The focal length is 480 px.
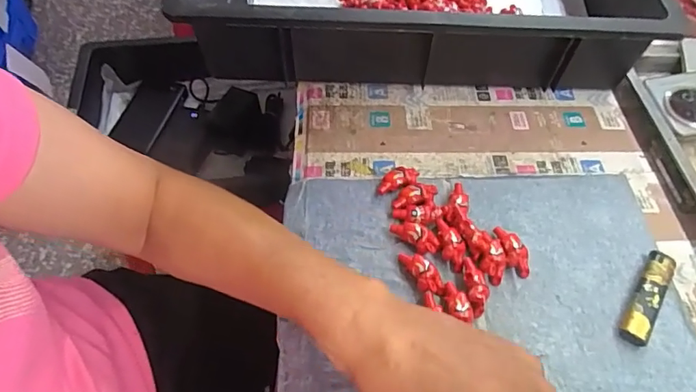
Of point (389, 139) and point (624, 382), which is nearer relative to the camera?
point (624, 382)

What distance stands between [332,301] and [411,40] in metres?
0.241

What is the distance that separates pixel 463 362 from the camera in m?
0.248

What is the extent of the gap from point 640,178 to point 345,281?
299 millimetres

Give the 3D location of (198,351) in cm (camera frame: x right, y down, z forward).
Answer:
(-13.7, 14.4, 46.0)

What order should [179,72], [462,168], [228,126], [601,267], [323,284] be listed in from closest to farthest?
[323,284]
[601,267]
[462,168]
[228,126]
[179,72]

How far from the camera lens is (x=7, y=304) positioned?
0.244m

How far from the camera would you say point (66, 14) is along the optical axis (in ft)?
5.659

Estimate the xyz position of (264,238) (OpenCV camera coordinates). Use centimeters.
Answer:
(-5.4, 2.8, 32.0)

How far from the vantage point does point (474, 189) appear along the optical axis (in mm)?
405

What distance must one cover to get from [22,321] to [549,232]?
1.156 feet

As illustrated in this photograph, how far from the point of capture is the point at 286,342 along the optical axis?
0.337 m

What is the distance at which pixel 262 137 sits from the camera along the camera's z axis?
73.4cm

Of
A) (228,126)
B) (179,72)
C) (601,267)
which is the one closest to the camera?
(601,267)

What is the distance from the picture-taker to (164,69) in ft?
2.595

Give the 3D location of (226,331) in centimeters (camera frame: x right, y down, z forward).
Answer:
(-11.7, 13.0, 47.8)

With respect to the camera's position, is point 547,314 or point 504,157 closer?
point 547,314

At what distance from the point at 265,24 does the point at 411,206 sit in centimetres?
19.1

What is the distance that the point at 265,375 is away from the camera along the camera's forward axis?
0.466m

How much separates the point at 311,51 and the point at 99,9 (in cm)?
156.8

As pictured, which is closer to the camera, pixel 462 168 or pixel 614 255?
pixel 614 255

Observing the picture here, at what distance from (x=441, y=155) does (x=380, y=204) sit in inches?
3.04

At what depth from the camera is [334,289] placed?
281mm
